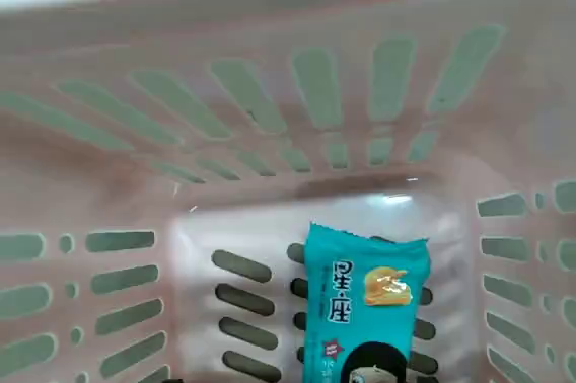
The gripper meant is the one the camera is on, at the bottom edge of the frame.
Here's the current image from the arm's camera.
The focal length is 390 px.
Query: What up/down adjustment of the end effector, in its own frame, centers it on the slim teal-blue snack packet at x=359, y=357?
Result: Up 0.4 centimetres.
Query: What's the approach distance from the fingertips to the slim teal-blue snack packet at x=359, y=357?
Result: 1.4 centimetres.
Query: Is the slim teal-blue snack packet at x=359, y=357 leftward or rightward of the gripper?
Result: Right.
